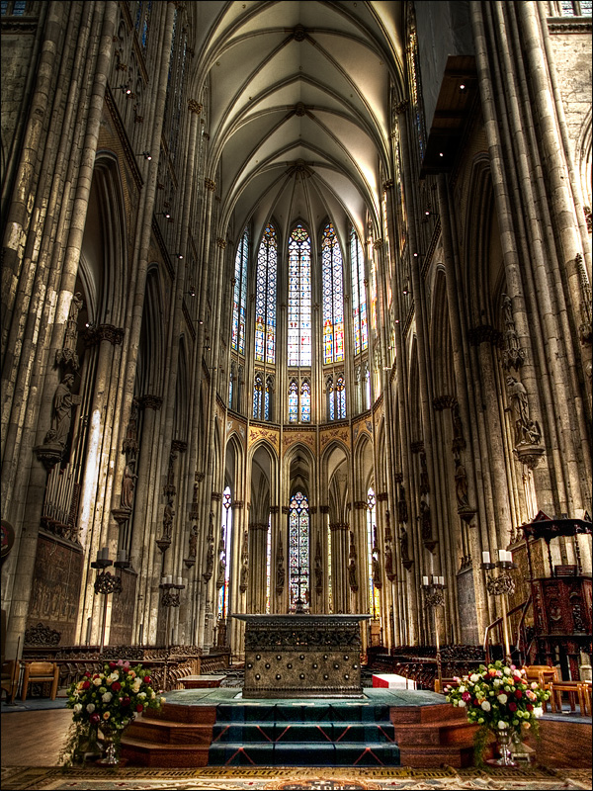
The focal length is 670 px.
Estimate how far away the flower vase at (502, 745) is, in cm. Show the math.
Opposite edges: (501, 729), (501, 767)
Physical size ≈ 34.8 cm
Apparent size = 767 - 729 = 38 px
Depth = focal length × physical size / apparent size = 670 × 34.8 / 38 = 613.6 cm
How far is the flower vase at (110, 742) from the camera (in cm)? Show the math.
Opposite edges: (110, 723), (104, 766)
Physical size ≈ 40.3 cm
Apparent size = √((110 - 104)² + (766 - 723)²) = 43 px
Depth = focal length × physical size / apparent size = 670 × 40.3 / 43 = 627.9 cm
